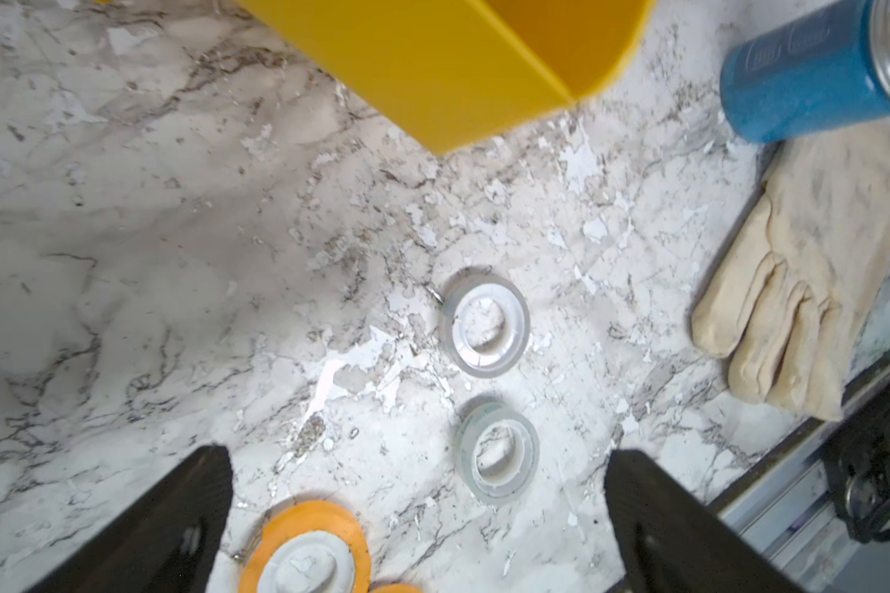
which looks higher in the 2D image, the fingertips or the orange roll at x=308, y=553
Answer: the fingertips
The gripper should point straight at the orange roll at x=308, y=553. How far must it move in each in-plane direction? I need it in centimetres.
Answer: 4.8 centimeters to the left, 11.0 centimeters down
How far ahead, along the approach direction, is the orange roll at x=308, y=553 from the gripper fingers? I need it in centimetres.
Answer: 3.9 centimeters
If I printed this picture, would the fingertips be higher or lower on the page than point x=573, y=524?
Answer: higher
